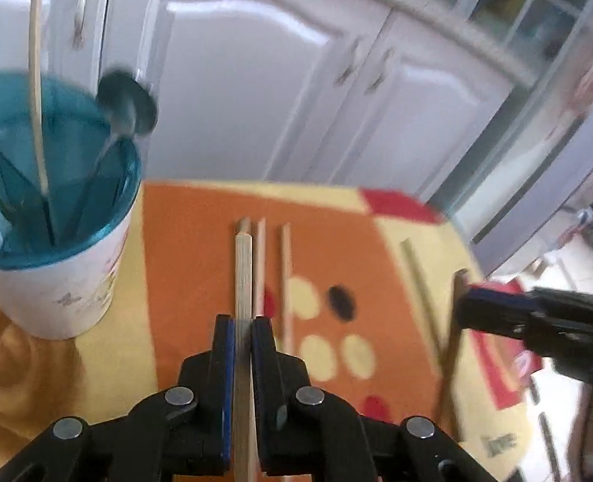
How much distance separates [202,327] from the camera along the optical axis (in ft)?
0.85

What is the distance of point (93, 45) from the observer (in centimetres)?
41.3

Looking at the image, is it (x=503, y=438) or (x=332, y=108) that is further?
(x=332, y=108)

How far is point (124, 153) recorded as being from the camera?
17.6 centimetres

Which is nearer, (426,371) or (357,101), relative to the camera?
(426,371)

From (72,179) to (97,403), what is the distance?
14.7cm

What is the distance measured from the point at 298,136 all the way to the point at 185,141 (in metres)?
0.23

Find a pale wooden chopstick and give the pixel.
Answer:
[243,270]

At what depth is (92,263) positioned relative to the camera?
150mm

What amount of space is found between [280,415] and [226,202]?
289 mm

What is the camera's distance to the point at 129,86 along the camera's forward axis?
0.15m

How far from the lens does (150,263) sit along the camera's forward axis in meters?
0.27

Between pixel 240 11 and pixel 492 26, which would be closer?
pixel 240 11

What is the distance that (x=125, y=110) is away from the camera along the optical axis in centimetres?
16.3

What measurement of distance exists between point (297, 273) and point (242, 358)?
8.29 inches

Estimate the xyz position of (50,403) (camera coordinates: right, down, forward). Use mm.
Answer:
(-155, 108, 173)

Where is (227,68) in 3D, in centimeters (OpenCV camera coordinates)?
(-10.5, -28.5, 53.3)

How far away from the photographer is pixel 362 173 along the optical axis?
857 mm
